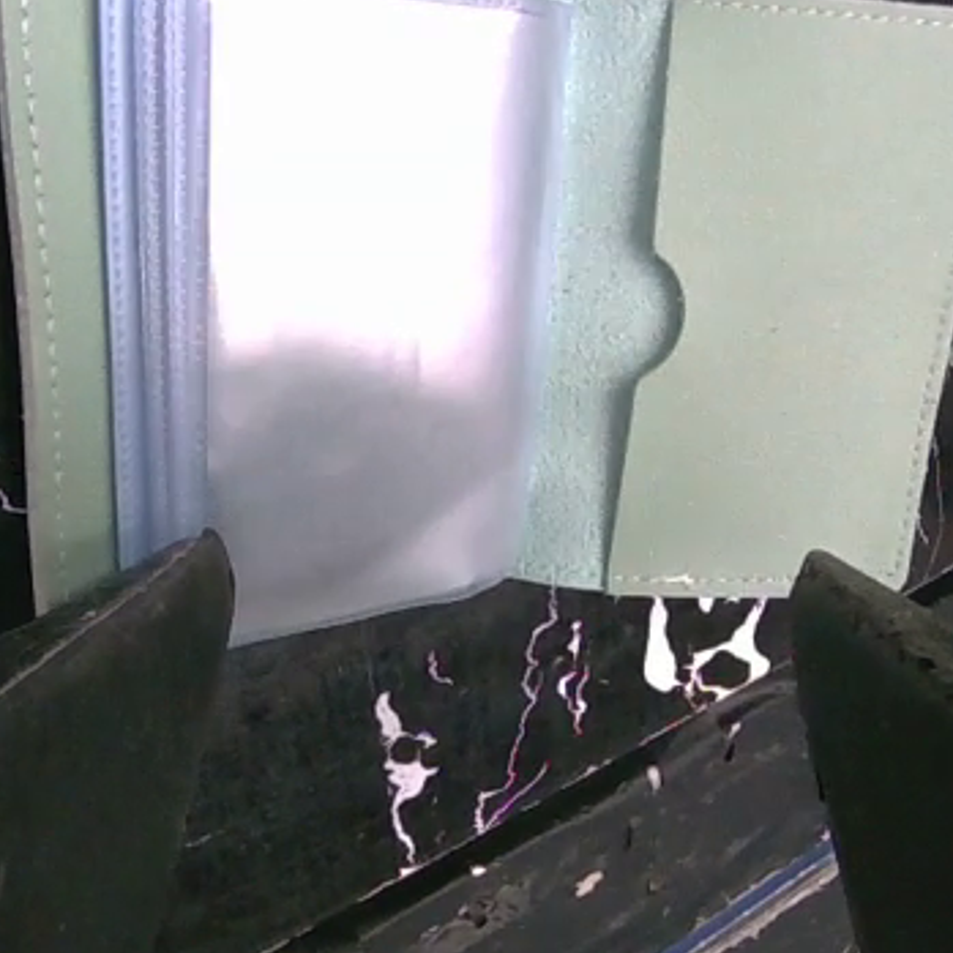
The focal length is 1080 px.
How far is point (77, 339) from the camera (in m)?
0.14
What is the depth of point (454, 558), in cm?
18.0
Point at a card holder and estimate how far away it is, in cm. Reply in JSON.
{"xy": [763, 165], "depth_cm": 17.1}
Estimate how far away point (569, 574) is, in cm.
19.4
